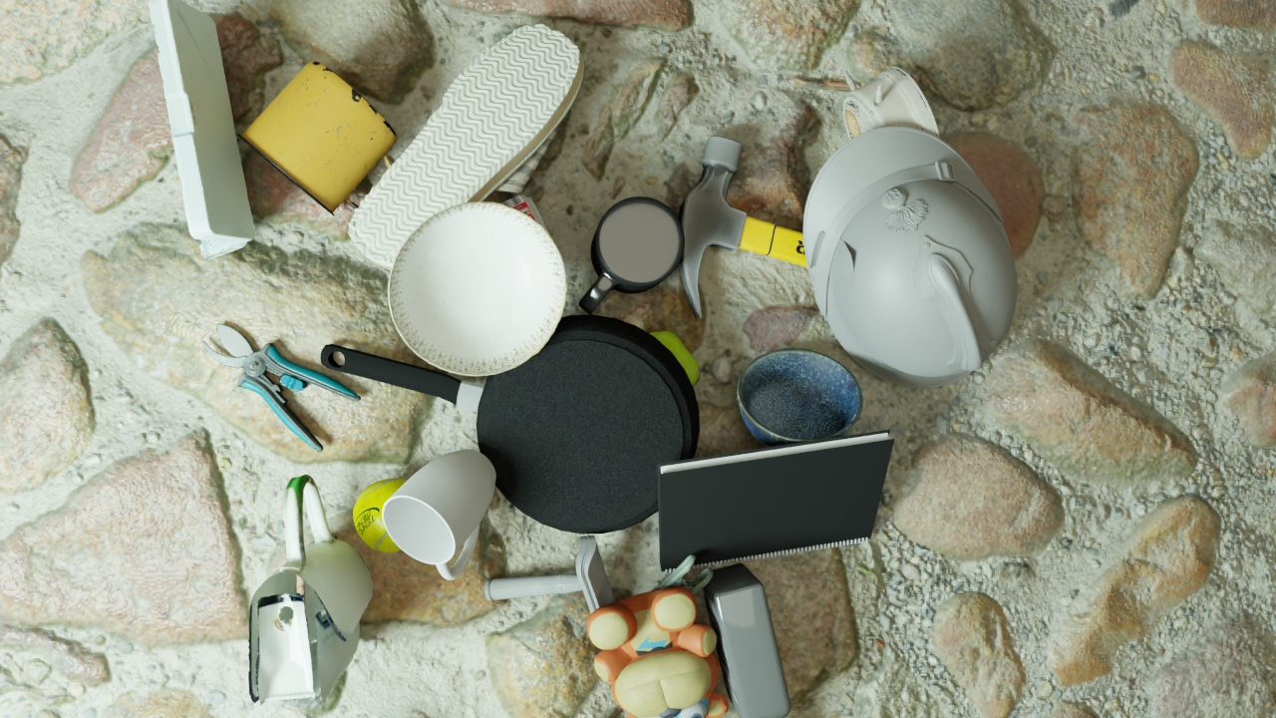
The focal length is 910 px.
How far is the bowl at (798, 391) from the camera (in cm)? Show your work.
Opposite edges: (736, 396), (862, 396)
Physical size across the line of sight: about 11.7 cm
Apparent size = 862 - 736 = 126 px
Distance from the camera = focal length * physical size / apparent size = 910 * 11.7 / 126 = 84.5 cm
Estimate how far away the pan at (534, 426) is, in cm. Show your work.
Opposite edges: (348, 374), (663, 338)
Physical size across the line of sight: about 28.7 cm
Apparent size = sqrt((663 - 348)^2 + (374 - 338)^2) = 317 px
Distance from the camera = focal length * physical size / apparent size = 910 * 28.7 / 317 = 82.4 cm
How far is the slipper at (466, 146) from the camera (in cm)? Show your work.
Opposite edges: (360, 254), (572, 41)
Physical size across the line of sight: about 26.9 cm
Apparent size = sqrt((572 - 360)^2 + (254 - 41)^2) = 301 px
Distance from the camera = focal length * physical size / apparent size = 910 * 26.9 / 301 = 81.3 cm
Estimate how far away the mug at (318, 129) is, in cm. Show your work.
Opposite edges: (277, 94), (367, 175)
Physical size across the line of sight: about 10.7 cm
Apparent size = sqrt((367 - 277)^2 + (175 - 94)^2) = 121 px
Distance from the camera = focal length * physical size / apparent size = 910 * 10.7 / 121 = 80.5 cm
